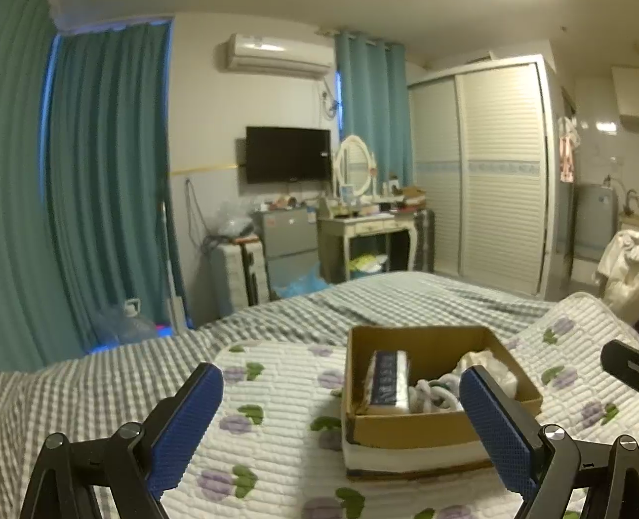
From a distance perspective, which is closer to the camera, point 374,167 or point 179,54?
point 179,54

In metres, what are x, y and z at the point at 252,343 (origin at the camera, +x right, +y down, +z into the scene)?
(-0.125, 0.152, 0.537)

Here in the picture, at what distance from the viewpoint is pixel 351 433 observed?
24.9 cm

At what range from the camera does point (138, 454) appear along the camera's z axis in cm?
6.0

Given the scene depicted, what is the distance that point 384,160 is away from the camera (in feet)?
8.826

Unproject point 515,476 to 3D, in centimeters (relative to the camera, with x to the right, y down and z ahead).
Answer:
(5.5, 6.0, 5.6)

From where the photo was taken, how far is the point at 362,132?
2.530 m

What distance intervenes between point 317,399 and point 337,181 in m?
2.221

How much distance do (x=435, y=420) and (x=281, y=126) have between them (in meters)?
2.342

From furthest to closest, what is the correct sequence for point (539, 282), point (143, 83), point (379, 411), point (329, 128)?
point (329, 128)
point (539, 282)
point (143, 83)
point (379, 411)

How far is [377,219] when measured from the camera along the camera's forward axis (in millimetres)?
2291

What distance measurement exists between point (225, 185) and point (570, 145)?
2.786 m

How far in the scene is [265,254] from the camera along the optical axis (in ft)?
6.263

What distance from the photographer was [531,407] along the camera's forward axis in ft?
0.762

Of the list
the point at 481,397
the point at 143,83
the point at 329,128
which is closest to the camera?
the point at 481,397

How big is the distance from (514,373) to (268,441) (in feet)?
1.065

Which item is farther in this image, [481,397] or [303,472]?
[303,472]

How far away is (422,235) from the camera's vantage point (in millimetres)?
2592

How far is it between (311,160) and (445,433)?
2.310 metres

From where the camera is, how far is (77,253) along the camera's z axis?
1566 mm

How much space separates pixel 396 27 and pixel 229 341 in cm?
296.6

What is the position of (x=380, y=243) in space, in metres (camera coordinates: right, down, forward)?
(0.554, -0.146, 2.726)

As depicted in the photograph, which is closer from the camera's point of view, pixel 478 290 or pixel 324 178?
pixel 478 290
